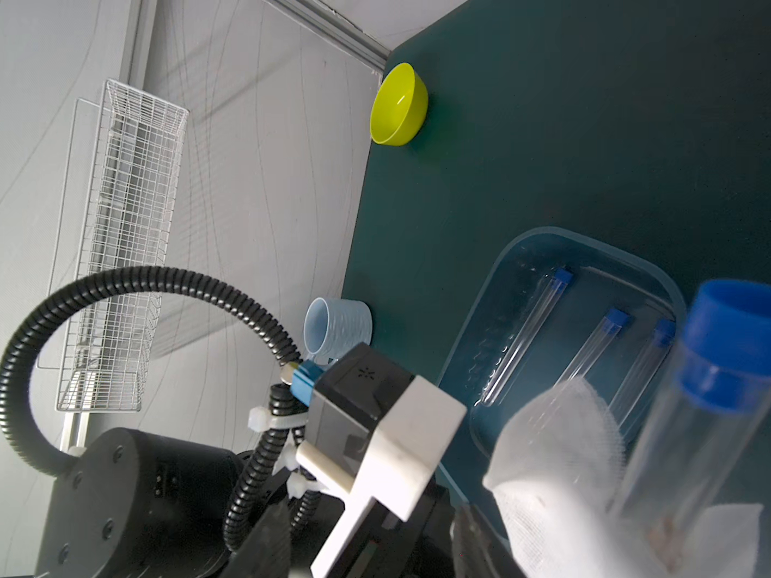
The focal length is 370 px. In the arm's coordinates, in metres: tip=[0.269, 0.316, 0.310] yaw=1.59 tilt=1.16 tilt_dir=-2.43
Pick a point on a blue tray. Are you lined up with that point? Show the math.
Blue tray: at (475, 351)
Where the gripper would land, going straight down: (510, 509)
Offset right in the image: about -0.161 m
Offset up in the image: about 0.111 m
Image right, in the arm's axes = (cos(yaw), sin(yaw)) = (cos(1.59), sin(1.59)) = (-0.019, 1.000)
Image up, in the arm's axes = (-sin(yaw), cos(yaw)) = (-1.000, -0.019)
Move = offset right * image right + offset up * image up = -0.161 * (-0.019, 1.000) + 0.111 * (-1.000, -0.019) = (-0.108, -0.163) m
New position = tip + move = (0.269, 0.316) + (-0.108, -0.163) = (0.161, 0.153) m
Length of the move = sqrt((-0.108)^2 + (-0.163)^2) = 0.196 m
Lined up (within 0.02 m)? 0.196 >= 0.02, so no
